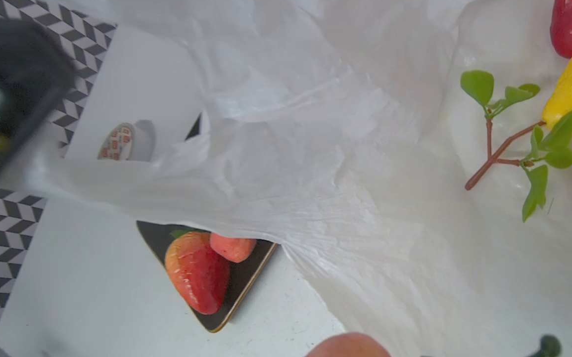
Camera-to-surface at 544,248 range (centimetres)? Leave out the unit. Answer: 20.0
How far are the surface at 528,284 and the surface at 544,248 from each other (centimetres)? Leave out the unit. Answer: 2.5
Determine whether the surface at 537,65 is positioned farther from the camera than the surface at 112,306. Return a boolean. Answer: false
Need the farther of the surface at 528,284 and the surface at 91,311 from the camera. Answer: surface at 91,311
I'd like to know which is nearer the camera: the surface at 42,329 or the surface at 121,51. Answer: surface at 42,329
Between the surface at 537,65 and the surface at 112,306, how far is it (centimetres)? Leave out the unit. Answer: 51.5
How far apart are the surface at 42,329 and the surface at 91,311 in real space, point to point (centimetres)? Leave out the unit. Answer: 11.1
